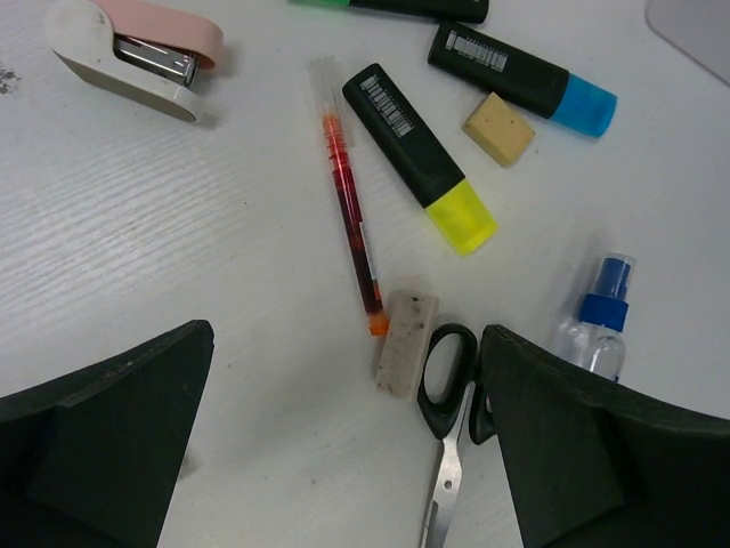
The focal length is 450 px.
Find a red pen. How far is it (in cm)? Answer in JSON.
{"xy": [323, 69], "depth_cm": 22.3}
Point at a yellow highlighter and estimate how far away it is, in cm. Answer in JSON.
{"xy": [402, 134], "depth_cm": 21.8}
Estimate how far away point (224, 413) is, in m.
0.22
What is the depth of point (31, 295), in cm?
20.2
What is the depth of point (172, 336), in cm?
12.7
